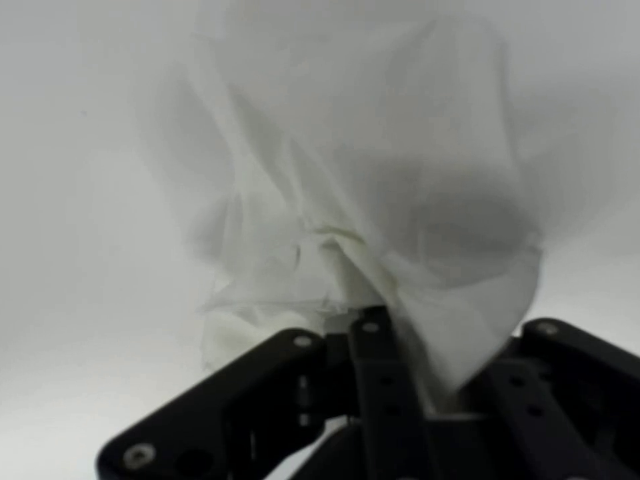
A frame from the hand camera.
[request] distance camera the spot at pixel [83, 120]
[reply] Looks like 177 mm.
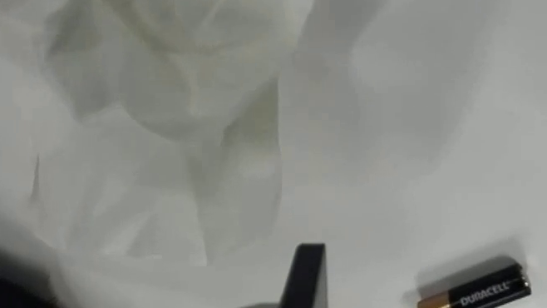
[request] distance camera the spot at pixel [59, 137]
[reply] Looks like 269 mm.
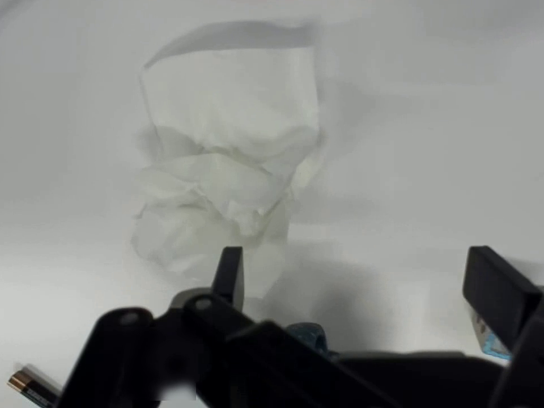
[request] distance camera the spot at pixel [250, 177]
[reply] Looks like 275 mm.
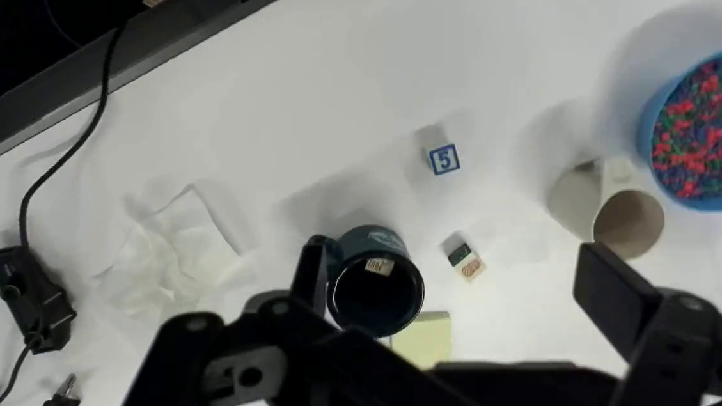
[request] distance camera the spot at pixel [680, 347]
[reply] Looks like 92 mm.
